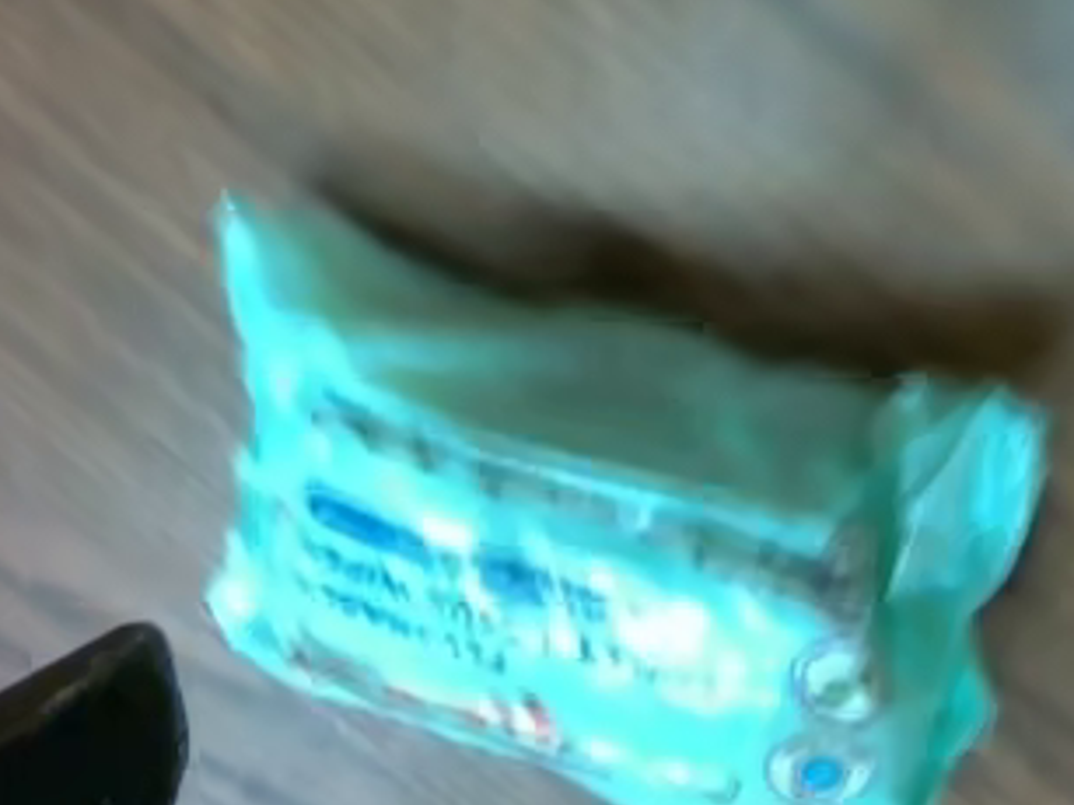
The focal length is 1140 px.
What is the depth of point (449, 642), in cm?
15.4
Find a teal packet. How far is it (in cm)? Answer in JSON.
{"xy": [620, 547], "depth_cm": 14.4}
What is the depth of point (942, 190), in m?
0.159
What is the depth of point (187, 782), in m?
0.214
